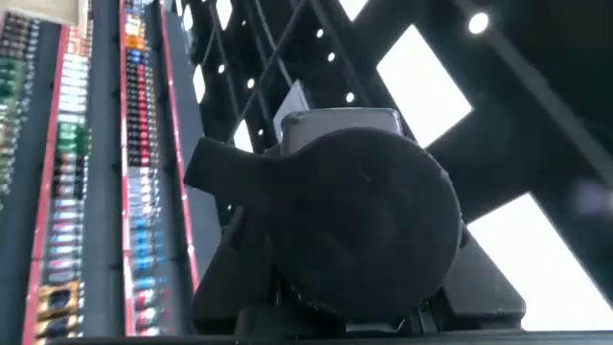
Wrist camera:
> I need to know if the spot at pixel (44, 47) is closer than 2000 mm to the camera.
Nope.
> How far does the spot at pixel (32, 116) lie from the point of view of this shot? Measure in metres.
About 2.292 m.
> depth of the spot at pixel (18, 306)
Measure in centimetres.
About 182.2 cm.
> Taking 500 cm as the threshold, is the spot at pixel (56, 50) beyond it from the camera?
Nope.
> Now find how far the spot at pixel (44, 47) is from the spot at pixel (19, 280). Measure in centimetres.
About 186.4 cm.
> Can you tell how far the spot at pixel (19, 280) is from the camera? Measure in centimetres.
About 187.0 cm.
